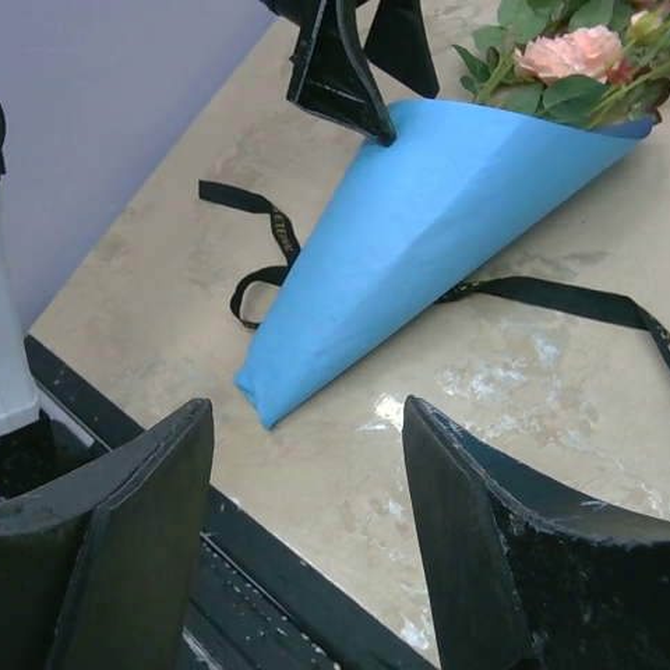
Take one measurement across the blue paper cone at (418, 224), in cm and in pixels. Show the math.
True span ≈ 13.5 cm
Edges: (360, 148), (461, 279)
Span in the image = √((461 − 360)² + (279 − 148)²) = 165 px
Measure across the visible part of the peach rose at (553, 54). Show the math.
True span ≈ 9.1 cm
Edges: (514, 56), (621, 53)
Span in the image = √((621 − 514)² + (56 − 53)²) = 107 px
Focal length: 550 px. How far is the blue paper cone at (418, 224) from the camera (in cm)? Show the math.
Depth = focal length × true span ÷ span in the image = 550 × 13.5 ÷ 165 = 45.0 cm
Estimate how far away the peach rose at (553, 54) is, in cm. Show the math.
Depth = focal length × true span ÷ span in the image = 550 × 9.1 ÷ 107 = 46.8 cm
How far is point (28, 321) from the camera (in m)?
0.729
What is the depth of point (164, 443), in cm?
10.6
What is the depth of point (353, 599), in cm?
40.6
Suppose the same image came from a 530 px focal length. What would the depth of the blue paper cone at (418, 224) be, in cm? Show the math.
Depth = focal length × true span ÷ span in the image = 530 × 13.5 ÷ 165 = 43.4 cm
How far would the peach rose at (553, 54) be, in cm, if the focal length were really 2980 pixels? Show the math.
Depth = focal length × true span ÷ span in the image = 2980 × 9.1 ÷ 107 = 253.4 cm
